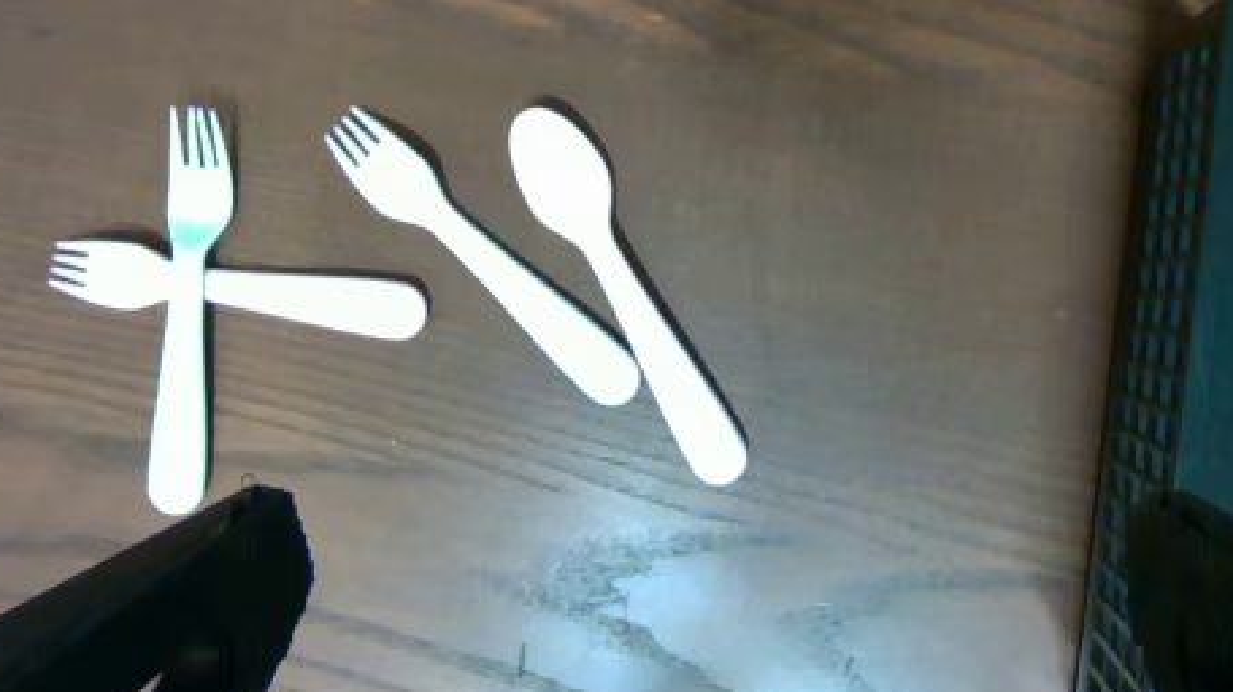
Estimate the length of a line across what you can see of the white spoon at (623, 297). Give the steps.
Real size ≈ 16.4 cm
Edges: (529, 108), (718, 486)
Size in the image = √((718 - 529)² + (486 - 108)²) = 423 px
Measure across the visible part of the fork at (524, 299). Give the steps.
Real size ≈ 16.2 cm
Edges: (336, 122), (629, 399)
Size in the image = √((629 - 336)² + (399 - 122)²) = 403 px
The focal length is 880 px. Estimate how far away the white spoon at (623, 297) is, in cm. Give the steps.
Depth = focal length × real size / size in the image = 880 × 16.4 / 423 = 34.1 cm
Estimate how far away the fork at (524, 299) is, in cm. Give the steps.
Depth = focal length × real size / size in the image = 880 × 16.2 / 403 = 35.4 cm
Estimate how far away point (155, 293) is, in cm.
35.0
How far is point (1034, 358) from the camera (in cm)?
33.4
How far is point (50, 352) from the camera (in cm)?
35.8
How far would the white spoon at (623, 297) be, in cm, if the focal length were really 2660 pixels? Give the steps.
Depth = focal length × real size / size in the image = 2660 × 16.4 / 423 = 103.1 cm
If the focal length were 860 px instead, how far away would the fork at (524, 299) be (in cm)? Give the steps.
Depth = focal length × real size / size in the image = 860 × 16.2 / 403 = 34.6 cm
